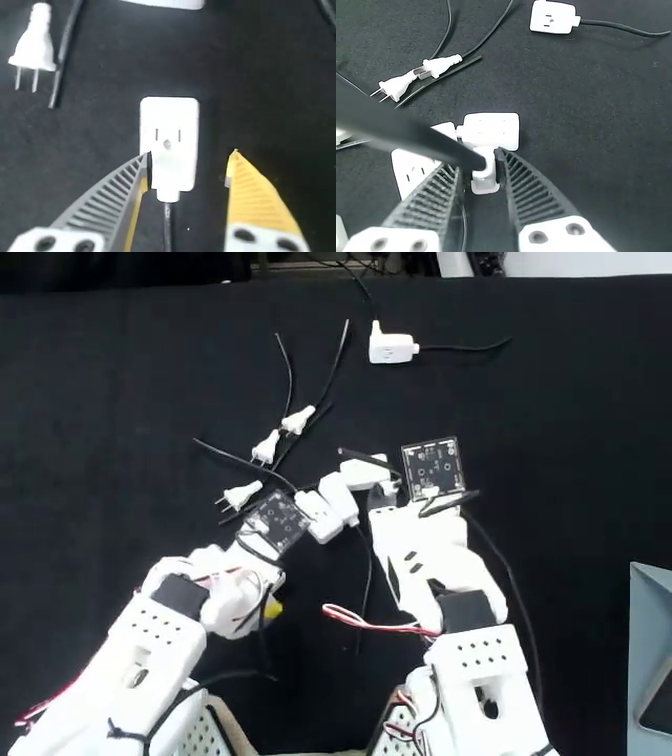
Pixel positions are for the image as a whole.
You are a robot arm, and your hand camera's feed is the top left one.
The camera is separated from the point at 192,36 by one hundred thirty-seven millimetres.
The distance from the camera to the point at 166,233 is one hundred forty-nine millimetres.
The straight-line distance between the point at 111,128 and the point at 213,14 is ninety millimetres.
